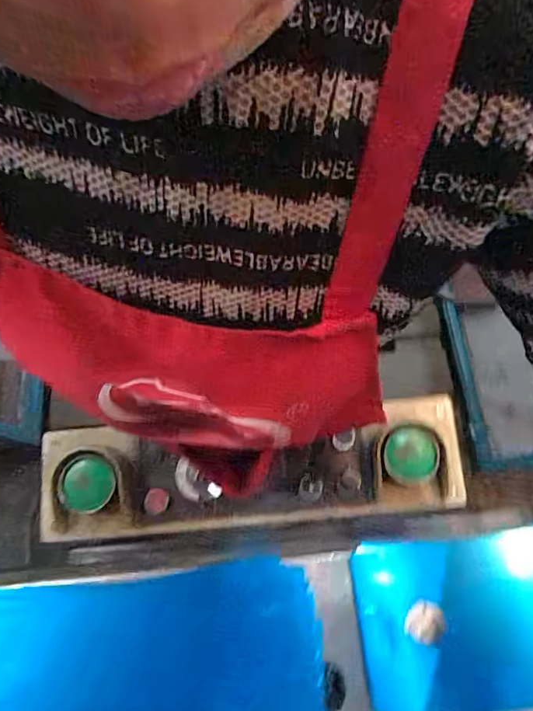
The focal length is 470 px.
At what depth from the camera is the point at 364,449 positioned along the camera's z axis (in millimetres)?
604

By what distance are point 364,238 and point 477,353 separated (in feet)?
4.175

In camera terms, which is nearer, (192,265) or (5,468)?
(192,265)

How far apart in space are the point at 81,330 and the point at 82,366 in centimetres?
3.7

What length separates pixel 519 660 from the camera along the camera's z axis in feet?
1.474

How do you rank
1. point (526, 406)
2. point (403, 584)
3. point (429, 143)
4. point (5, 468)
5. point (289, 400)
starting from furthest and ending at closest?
1. point (5, 468)
2. point (526, 406)
3. point (403, 584)
4. point (289, 400)
5. point (429, 143)

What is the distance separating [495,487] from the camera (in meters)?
1.241

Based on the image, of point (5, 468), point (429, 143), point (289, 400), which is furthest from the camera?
point (5, 468)

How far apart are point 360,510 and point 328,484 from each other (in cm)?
5.3

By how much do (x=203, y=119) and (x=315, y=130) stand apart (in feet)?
0.138

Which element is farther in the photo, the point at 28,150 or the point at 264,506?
the point at 264,506

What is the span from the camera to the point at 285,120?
176 millimetres

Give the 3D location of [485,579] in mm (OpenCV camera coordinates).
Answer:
(237, 243, 502)

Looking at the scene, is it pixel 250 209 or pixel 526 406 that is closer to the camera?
pixel 250 209

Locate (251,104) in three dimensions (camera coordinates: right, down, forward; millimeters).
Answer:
(-6, -93, 172)

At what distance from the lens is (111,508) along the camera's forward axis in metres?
0.602

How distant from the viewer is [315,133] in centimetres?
17.6

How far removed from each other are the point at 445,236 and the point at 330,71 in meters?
0.077

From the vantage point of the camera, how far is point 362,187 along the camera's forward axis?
196 millimetres

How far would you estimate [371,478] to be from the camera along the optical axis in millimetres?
599

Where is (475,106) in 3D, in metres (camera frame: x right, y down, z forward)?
(0.076, -0.090, 0.165)

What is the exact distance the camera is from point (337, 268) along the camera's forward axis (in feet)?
0.731

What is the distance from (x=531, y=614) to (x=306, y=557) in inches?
9.31
